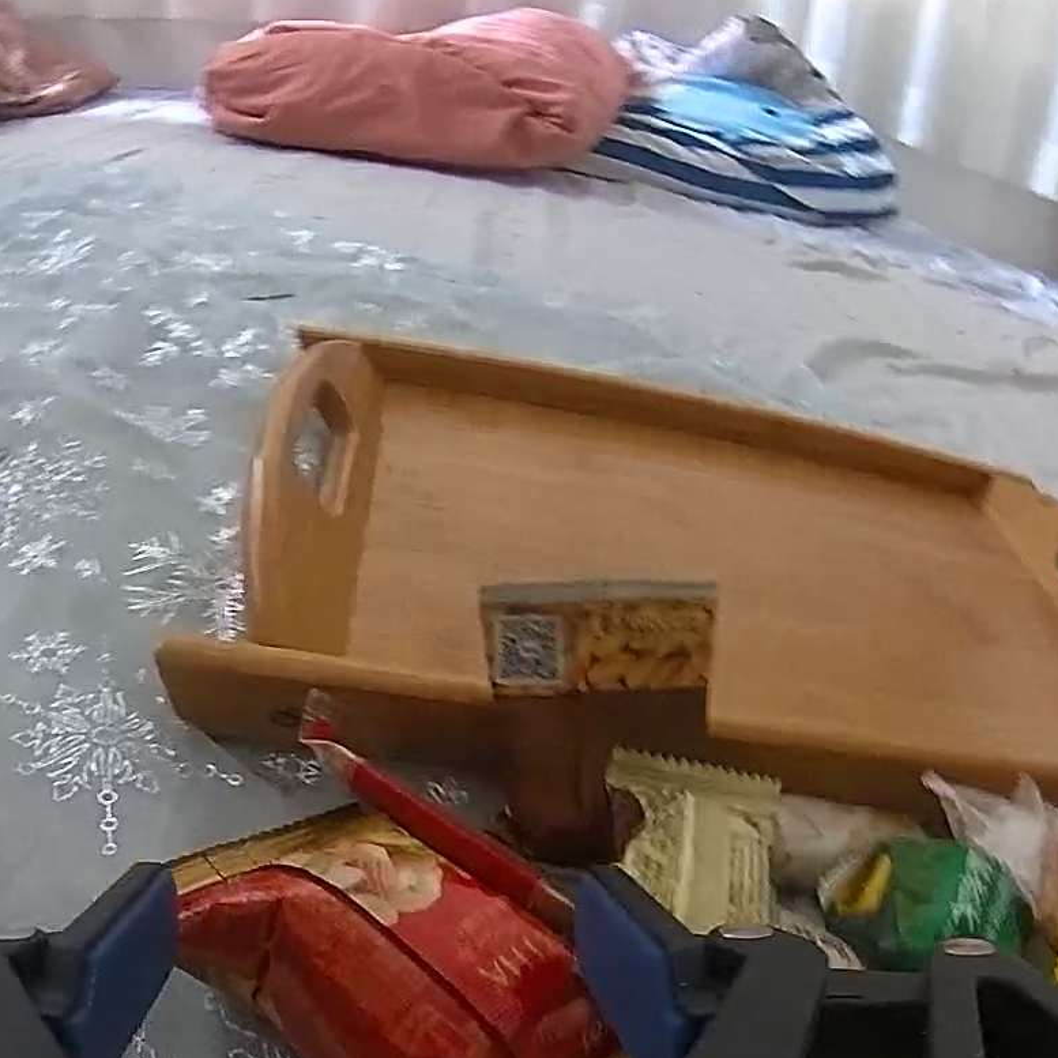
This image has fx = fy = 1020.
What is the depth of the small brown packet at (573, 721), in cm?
23.5
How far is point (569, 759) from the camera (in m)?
0.221
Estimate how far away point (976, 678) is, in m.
0.307
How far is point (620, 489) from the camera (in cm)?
38.2
